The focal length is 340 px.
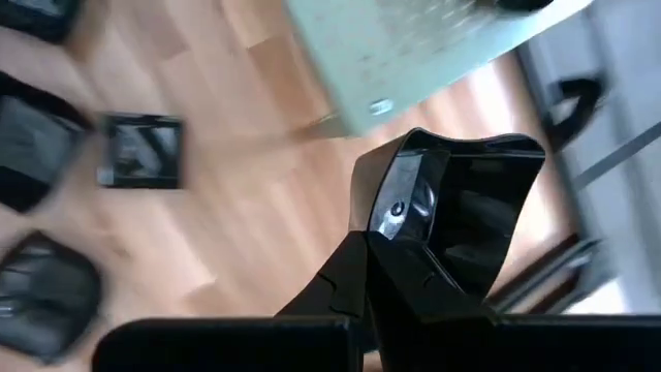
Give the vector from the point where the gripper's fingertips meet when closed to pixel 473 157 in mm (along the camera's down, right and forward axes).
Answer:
(-30, 45, 23)

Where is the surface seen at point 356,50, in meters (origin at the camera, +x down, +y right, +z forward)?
(-0.079, 0.013, 0.194)

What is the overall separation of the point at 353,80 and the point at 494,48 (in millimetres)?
104

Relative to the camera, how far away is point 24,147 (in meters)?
0.25

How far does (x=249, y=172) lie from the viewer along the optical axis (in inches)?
12.38

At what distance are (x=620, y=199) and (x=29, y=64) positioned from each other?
698 mm

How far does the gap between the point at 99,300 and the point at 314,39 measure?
10.82 inches

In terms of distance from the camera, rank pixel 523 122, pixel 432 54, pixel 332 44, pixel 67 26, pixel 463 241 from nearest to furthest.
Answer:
pixel 463 241 → pixel 332 44 → pixel 432 54 → pixel 67 26 → pixel 523 122

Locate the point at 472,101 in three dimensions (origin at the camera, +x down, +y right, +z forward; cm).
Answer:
(-9.7, 15.8, 38.0)

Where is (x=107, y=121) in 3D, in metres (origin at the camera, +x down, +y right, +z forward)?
(-0.052, -0.182, 0.265)

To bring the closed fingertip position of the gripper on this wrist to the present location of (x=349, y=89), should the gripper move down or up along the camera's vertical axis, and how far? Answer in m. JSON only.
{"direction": "up", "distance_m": 0.076}

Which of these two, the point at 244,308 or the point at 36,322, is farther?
the point at 244,308

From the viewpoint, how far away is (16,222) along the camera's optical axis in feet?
0.86

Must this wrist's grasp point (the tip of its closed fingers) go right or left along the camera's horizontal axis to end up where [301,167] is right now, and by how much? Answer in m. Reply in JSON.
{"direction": "left", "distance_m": 0.043}

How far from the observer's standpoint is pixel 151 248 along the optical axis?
296mm

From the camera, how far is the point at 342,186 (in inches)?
13.62

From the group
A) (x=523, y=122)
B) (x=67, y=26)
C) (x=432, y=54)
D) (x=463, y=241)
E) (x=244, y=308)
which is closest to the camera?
(x=463, y=241)

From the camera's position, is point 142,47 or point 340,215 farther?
point 340,215

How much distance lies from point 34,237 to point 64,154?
7.1cm

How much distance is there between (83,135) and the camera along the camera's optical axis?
25.8 centimetres

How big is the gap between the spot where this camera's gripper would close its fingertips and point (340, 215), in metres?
0.24

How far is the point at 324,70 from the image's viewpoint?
190mm

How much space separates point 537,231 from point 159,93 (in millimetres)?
466

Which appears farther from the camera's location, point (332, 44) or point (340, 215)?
point (340, 215)

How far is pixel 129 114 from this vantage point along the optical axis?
0.27m

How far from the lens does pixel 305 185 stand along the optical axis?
13.13 inches

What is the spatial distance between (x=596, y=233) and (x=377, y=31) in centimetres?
46.7
